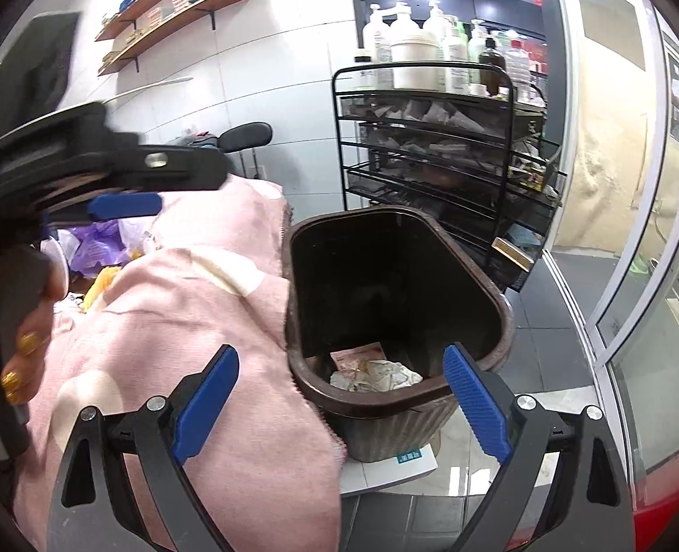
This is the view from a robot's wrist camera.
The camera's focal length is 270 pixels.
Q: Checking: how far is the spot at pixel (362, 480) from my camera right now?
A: 359 millimetres
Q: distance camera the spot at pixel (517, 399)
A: 66 millimetres
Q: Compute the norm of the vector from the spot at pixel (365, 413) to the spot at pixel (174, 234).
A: 285 millimetres
